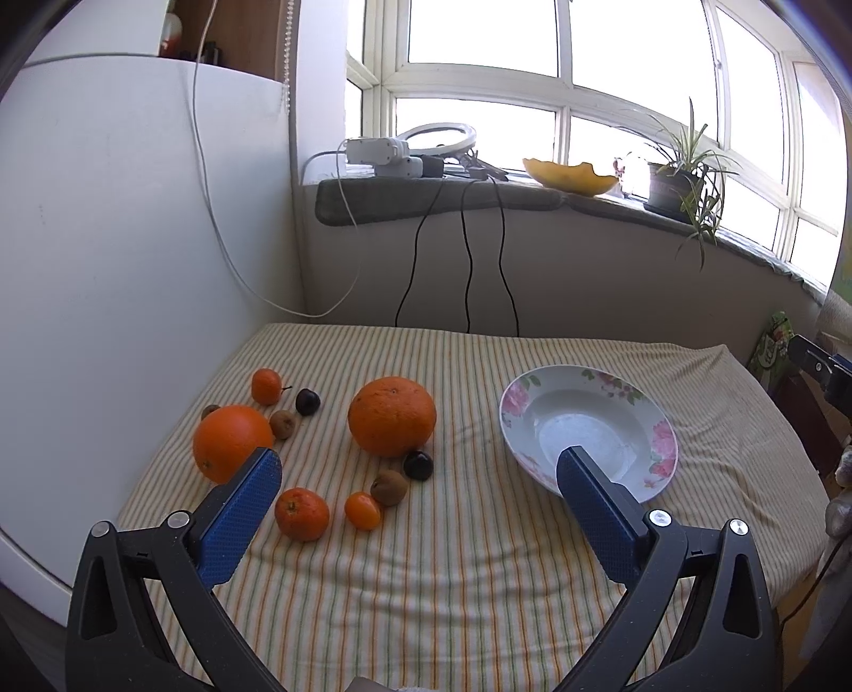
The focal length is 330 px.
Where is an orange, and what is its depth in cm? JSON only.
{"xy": [392, 417], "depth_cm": 24.8}
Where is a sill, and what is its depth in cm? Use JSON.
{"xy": [377, 200], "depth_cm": 50.5}
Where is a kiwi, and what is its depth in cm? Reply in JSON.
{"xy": [388, 488], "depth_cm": 22.0}
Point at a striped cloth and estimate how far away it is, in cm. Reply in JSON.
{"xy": [477, 585], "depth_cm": 17.3}
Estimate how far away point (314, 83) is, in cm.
45.9
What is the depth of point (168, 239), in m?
0.251
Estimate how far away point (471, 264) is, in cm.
53.4
